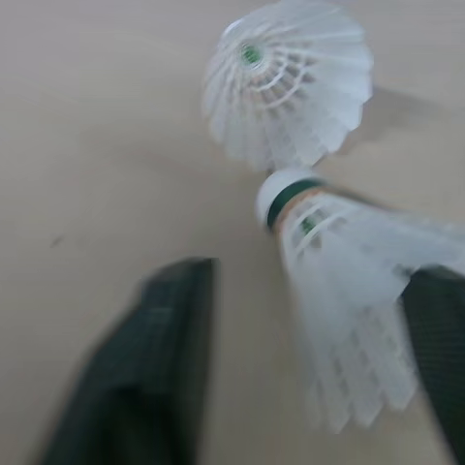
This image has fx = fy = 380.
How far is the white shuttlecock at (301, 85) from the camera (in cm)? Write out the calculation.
Real span ≈ 7.8 cm
Opposite edges: (204, 83), (371, 88)
Apparent span = √((371 - 204)² + (88 - 83)²) = 167 px
Distance from the camera = focal length · real span / apparent span = 380 · 7.8 / 167 = 17.7 cm
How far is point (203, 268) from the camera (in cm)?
8.7
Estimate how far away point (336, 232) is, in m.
0.120
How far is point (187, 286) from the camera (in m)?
0.075
